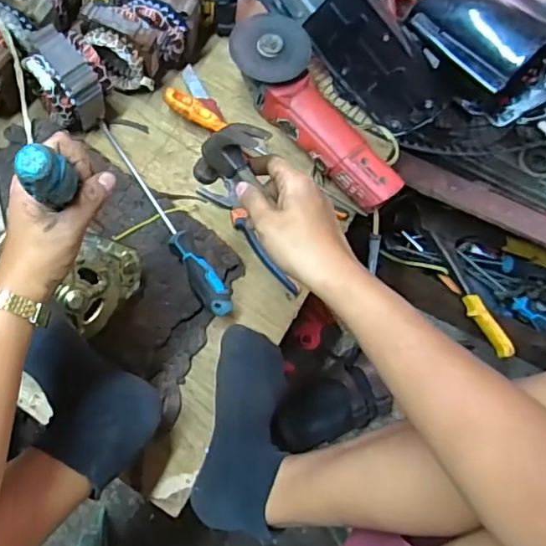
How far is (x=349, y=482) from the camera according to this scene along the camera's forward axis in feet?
1.634

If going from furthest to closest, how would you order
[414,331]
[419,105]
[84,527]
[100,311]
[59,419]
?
[84,527] → [419,105] → [100,311] → [59,419] → [414,331]

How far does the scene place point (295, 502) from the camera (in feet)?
1.751

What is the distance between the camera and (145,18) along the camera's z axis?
63.7cm

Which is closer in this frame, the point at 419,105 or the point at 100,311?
the point at 100,311

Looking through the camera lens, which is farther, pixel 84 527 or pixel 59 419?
pixel 84 527

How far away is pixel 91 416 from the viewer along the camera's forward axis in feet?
1.559

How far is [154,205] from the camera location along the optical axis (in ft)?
2.155

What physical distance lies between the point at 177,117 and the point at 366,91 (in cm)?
24.9

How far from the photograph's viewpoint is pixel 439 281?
1.012m

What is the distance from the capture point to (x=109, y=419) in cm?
47.9

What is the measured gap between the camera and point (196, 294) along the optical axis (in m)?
0.638

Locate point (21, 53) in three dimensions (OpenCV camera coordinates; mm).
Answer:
(-318, -278, 608)

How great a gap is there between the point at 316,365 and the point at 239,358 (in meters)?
0.359

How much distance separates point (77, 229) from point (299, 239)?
0.166 meters

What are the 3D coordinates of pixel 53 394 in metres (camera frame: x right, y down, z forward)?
(-0.213, 0.115, 0.487)

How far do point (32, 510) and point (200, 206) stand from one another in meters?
0.412

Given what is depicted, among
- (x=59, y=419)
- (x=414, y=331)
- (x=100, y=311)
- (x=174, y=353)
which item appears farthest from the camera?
(x=174, y=353)

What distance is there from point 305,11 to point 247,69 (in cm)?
11.9

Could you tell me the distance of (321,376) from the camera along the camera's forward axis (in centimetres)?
95.3

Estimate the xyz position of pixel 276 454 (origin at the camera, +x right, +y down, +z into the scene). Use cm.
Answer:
(-0.5, 17.8, 56.3)

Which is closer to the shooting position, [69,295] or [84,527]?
[69,295]

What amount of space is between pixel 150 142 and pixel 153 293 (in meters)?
0.212
